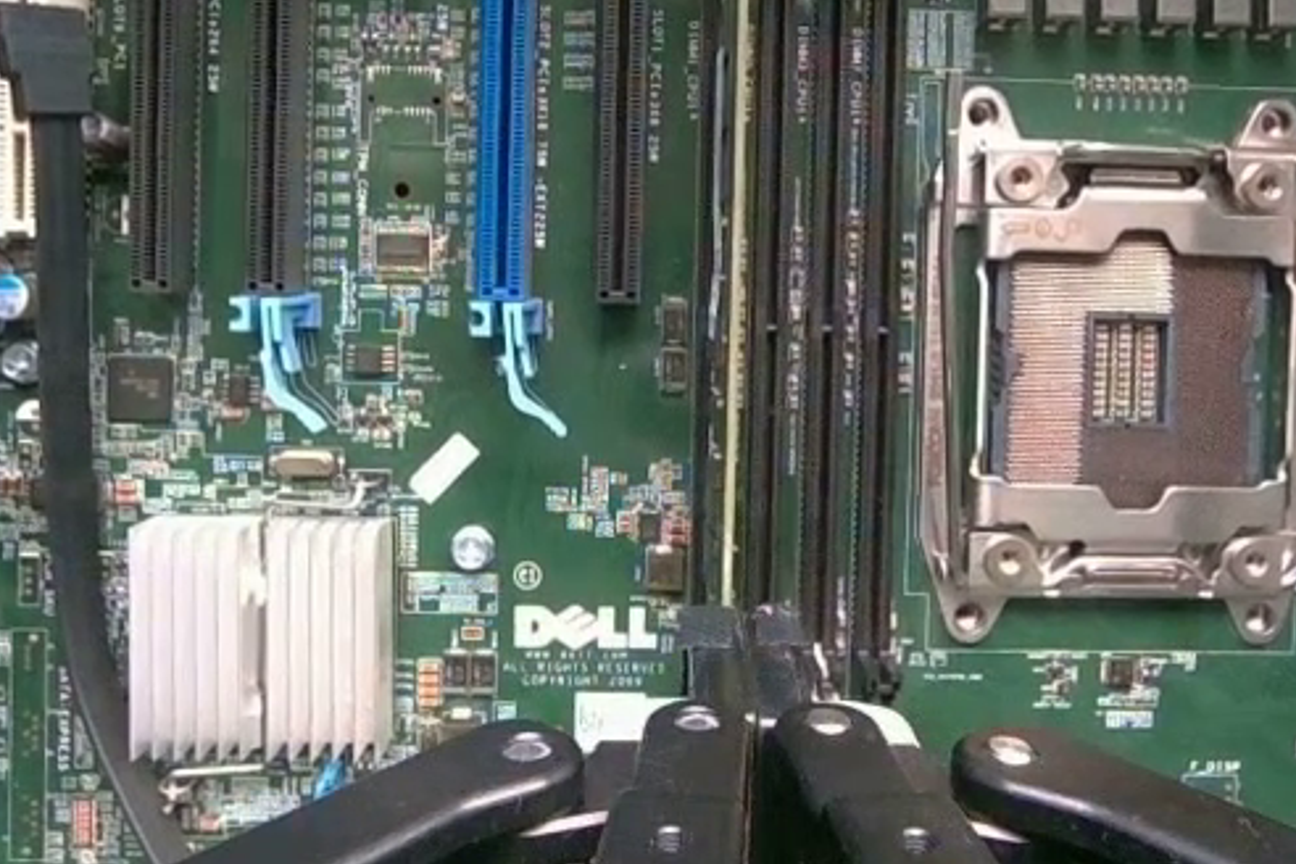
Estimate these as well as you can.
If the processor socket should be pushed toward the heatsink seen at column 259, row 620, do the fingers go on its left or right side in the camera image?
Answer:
right
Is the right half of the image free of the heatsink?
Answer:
yes
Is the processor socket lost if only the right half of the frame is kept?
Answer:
no
